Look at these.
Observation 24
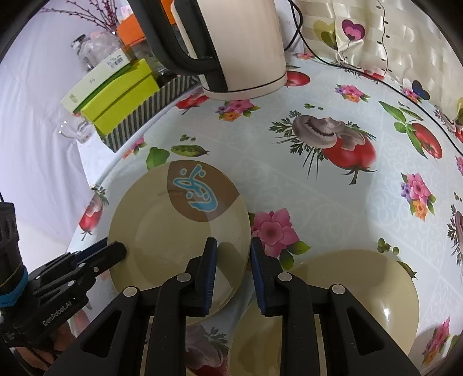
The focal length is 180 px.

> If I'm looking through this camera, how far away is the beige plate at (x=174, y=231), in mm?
147 millimetres
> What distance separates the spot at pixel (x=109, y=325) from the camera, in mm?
46 millimetres
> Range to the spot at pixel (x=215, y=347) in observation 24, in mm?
102 millimetres
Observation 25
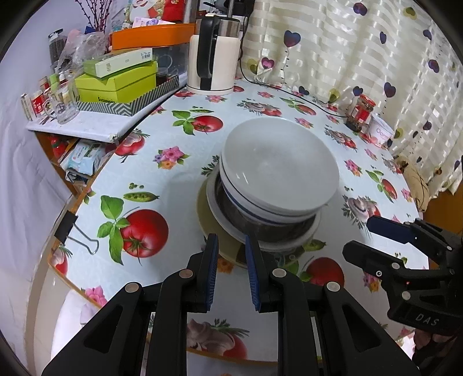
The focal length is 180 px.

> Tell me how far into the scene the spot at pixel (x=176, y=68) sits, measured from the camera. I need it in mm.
504 millimetres
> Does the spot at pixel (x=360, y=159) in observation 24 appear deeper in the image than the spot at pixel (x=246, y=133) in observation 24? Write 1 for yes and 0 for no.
0
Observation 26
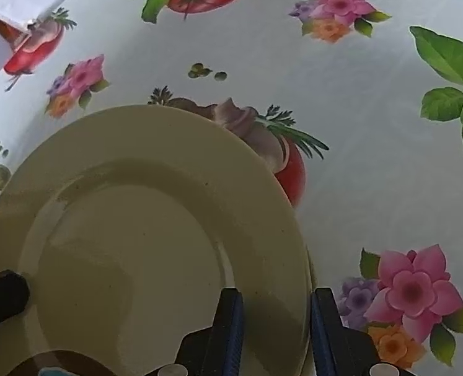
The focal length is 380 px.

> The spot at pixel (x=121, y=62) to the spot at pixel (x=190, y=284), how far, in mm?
171 millimetres
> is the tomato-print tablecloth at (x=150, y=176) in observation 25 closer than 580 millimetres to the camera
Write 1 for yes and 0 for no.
1
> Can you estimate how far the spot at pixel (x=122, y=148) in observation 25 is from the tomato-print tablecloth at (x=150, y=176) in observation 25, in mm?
96 millimetres
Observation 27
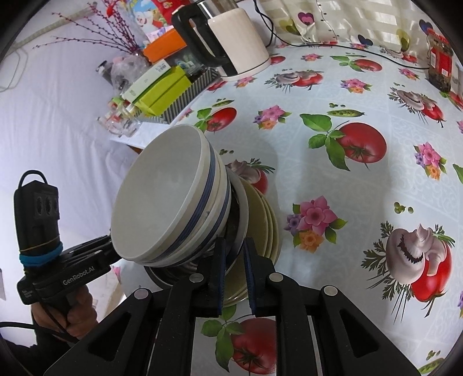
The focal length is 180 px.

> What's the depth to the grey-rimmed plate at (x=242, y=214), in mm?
135 millimetres
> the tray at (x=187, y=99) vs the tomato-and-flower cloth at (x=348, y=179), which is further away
the tray
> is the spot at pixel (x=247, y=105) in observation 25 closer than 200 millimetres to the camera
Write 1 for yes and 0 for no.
0
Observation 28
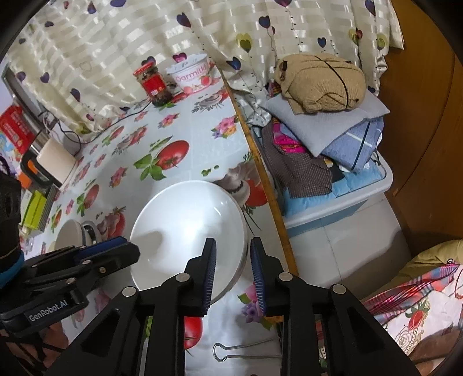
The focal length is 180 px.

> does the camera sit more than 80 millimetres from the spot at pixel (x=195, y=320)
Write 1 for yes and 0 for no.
1
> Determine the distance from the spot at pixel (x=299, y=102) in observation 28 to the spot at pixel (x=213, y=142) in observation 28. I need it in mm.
328 millimetres
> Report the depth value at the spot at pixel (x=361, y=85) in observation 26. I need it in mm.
185 millimetres
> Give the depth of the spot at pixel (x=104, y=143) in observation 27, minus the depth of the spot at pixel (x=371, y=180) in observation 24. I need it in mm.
689 millimetres
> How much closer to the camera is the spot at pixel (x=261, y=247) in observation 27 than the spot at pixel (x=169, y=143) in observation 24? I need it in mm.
78 millimetres
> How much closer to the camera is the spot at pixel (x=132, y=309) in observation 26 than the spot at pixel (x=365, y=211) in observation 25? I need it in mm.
128 millimetres
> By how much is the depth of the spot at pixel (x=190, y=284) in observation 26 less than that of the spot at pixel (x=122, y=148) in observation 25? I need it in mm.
137 millimetres
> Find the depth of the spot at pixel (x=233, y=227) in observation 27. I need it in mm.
133 millimetres
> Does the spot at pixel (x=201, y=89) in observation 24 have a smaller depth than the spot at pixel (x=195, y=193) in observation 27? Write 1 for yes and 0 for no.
0
